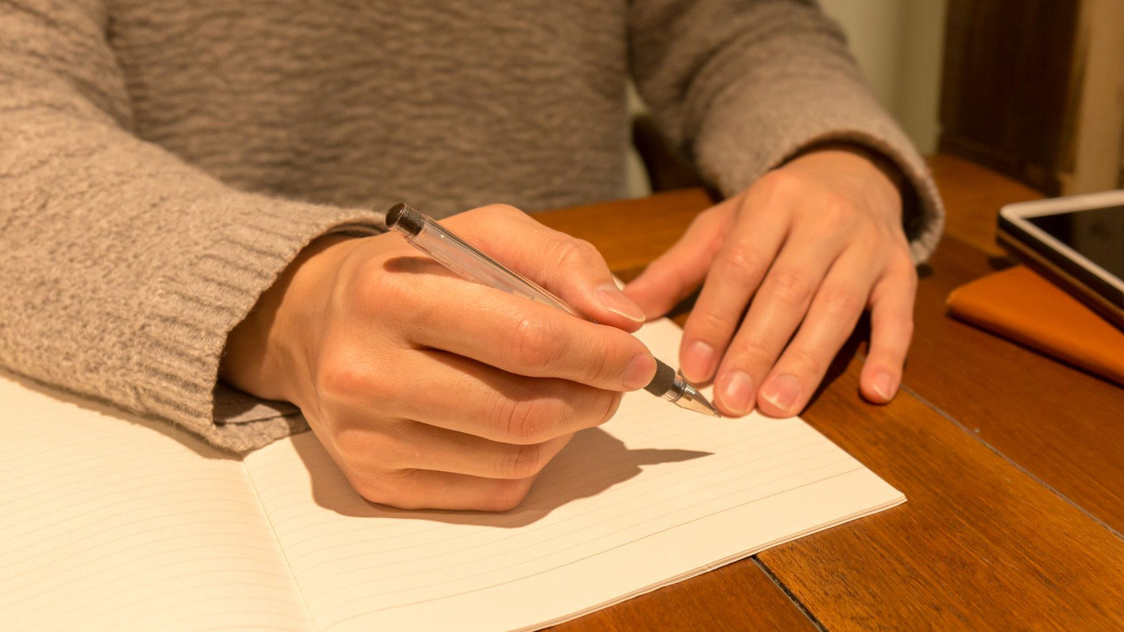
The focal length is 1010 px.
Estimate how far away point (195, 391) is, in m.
0.35
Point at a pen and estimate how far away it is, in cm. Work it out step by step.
Location: (520, 287)
Opposite edges: (387, 211), (719, 416)
Span in the image = sqrt((719 - 387)**2 + (416 - 211)**2) = 390 px
Real span ~ 12.3 cm
Distance from the camera = focal length * real span / span in the image = 1010 * 12.3 / 390 = 31.9 cm
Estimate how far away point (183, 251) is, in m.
0.38
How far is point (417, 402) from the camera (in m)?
0.31
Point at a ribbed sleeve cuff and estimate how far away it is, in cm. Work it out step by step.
Location: (223, 308)
Opposite edges: (177, 422), (279, 200)
Span in the image = sqrt((279 - 177)**2 + (422 - 200)**2) = 244 px
Real span ~ 8.8 cm
Distance from the camera = focal length * real span / span in the image = 1010 * 8.8 / 244 = 36.4 cm
